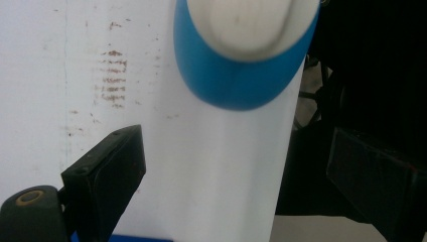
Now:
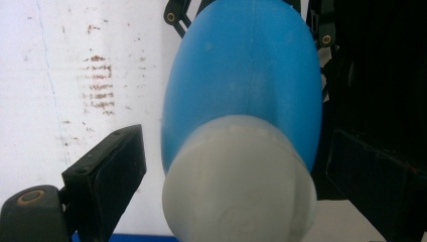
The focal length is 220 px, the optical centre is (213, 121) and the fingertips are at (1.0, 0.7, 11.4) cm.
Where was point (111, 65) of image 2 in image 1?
[127, 60]
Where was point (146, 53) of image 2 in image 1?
[162, 53]
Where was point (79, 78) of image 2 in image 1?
[94, 70]
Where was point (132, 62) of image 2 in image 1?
[147, 59]
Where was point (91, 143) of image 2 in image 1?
[95, 135]
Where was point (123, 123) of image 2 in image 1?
[131, 117]
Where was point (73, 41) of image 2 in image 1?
[93, 35]
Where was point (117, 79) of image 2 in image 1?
[131, 74]
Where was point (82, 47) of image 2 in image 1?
[101, 42]
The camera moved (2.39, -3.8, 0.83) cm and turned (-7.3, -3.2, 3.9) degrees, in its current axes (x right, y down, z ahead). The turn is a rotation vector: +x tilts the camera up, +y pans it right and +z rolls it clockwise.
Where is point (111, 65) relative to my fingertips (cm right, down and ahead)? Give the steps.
Same point in image 1: (127, 60)
Lens distortion: small
Without the rotation = (127, 60) rotated by (7.3, 3.2, -3.9) degrees = (133, 36)
Parallax in y = 36 − 65 = -29 px
Pixels from centre = 36 − 121 = -85 px
Depth = (focal length × move down − pixels from centre × move ahead) ÷ parallax = (220 × (-3.8) − (-85) × 0.83) ÷ (-29) = (-836 − (-70.55)) ÷ (-29) = -765.45 ÷ (-29) = 26.4 cm
Right of the camera ≈ -12.4 cm
Down from the camera ≈ -6.8 cm
Offset = (right, down, depth) − fingertips = (-12.4, -6.8, 26.4) − (1.0, 0.7, 11.4) = (-13.4, -7.5, 15.0) cm
If I closed now, would that point be between the fingertips? no
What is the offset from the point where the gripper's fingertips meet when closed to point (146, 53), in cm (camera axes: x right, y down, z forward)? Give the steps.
Same point in image 1: (162, 53)
Lens distortion: small
Without the rotation = (162, 53) rotated by (7.3, 3.2, -3.9) degrees = (167, 25)
Parallax in y = 25 − 53 = -28 px
Pixels from centre = 25 − 121 = -96 px
Depth = (focal length × move down − pixels from centre × move ahead) ÷ parallax = (220 × (-3.8) − (-96) × 0.83) ÷ (-28) = (-836 − (-79.68)) ÷ (-28) = -756.32 ÷ (-28) = 27.0 cm
Right of the camera = (x − centre x) × depth ÷ focal length = (146 − 213) × 27.0 ÷ 220 = -8.2 cm
Down from the camera = (y − centre y) × depth ÷ focal length = (53 − 121) × 27.0 ÷ 220 = -8.3 cm
Offset = (right, down, depth) − fingertips = (-8.2, -8.3, 27.0) − (1.0, 0.7, 11.4) = (-9.2, -9.0, 15.6) cm
If I closed now, would that point be between the fingertips? no
